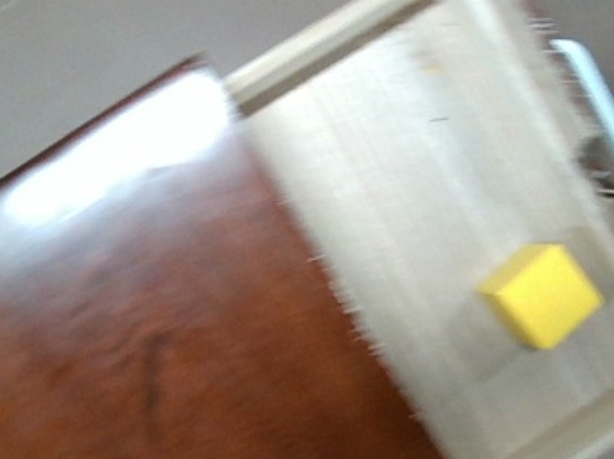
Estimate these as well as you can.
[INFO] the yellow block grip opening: 0.06 meters.
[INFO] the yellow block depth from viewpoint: 0.45 meters.
